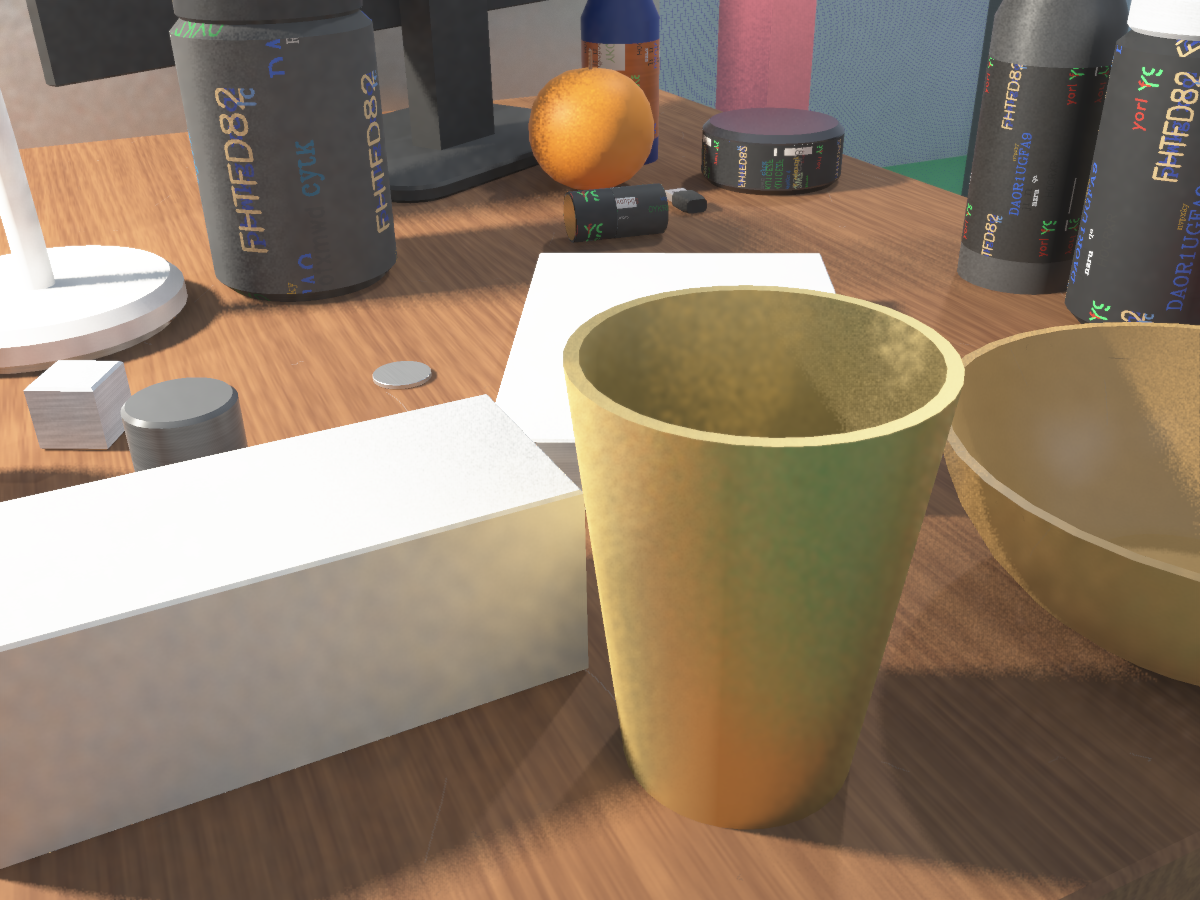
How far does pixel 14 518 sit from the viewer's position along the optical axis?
9.50 inches

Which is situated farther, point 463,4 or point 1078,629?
point 463,4

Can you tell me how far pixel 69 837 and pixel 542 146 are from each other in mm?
486

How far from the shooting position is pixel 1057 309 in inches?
18.98

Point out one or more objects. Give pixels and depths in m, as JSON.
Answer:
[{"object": "battery", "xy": [615, 212], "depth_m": 0.561}, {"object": "can", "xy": [772, 151], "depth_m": 0.630}]

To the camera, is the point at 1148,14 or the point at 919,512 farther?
the point at 1148,14

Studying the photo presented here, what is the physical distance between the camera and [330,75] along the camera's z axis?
1.513 feet

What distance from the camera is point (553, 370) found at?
1.223 feet

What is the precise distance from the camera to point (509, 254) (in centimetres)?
55.8

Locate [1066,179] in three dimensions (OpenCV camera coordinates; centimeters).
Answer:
(20.1, -11.6, 47.3)

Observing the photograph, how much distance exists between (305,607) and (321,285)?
0.296m

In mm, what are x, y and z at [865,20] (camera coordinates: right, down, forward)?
(967, -1564, 4005)

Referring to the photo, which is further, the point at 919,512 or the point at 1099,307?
the point at 1099,307

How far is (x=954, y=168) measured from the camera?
4.291m

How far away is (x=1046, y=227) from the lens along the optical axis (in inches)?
19.01

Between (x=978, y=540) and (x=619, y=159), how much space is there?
0.376 metres

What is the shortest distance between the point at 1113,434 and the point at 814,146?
347 mm

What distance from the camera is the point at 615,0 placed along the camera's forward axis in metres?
0.667
